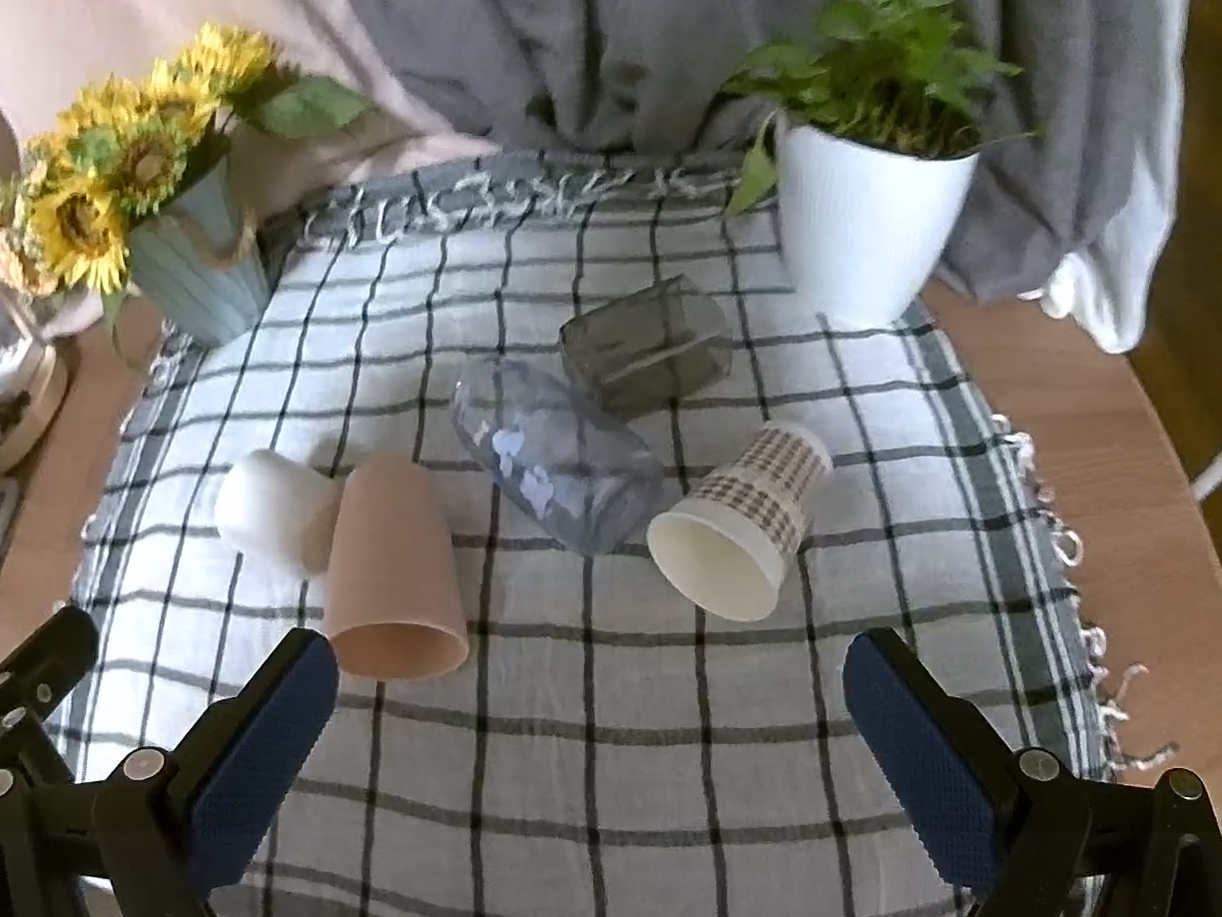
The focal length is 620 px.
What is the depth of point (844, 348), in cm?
40.6
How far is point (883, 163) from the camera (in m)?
0.294
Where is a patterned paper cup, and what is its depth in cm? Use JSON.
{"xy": [727, 542], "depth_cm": 26.7}
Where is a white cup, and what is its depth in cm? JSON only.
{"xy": [278, 506], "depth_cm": 31.1}
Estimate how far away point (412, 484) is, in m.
0.320
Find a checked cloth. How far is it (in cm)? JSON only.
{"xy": [643, 808], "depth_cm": 25.8}
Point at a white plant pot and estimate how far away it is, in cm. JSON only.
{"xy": [866, 218], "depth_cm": 33.5}
